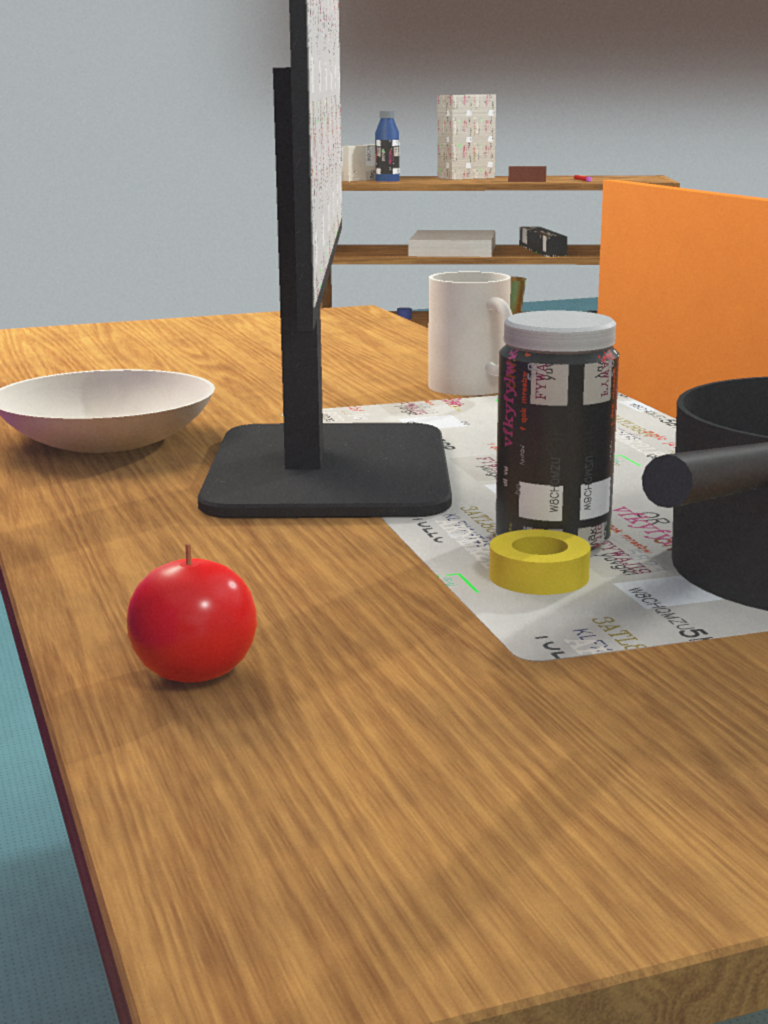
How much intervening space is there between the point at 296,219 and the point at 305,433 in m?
0.283

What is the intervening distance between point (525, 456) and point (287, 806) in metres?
0.319

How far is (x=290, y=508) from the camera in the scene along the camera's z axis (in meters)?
0.869

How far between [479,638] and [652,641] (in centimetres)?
8.7

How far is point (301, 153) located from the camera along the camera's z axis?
66.1cm

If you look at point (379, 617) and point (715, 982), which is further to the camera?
point (379, 617)

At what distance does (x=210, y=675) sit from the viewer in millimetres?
622

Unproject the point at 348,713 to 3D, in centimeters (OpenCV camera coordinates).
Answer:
(-1.6, 9.1, 60.4)

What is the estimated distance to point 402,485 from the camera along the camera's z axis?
0.908 m

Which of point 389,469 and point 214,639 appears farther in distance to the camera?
point 389,469

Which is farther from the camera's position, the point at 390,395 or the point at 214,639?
the point at 390,395

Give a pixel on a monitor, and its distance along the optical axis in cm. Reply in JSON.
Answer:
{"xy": [348, 451], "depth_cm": 99.2}

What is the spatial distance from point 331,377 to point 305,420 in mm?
361

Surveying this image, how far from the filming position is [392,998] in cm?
41.6

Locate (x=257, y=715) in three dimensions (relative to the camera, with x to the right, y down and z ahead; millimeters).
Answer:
(-57, 92, 603)

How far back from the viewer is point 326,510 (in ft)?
2.853

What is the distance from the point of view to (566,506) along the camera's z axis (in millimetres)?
785

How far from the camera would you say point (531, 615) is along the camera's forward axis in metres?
0.712

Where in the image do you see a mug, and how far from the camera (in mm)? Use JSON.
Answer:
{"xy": [466, 331], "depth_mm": 1194}
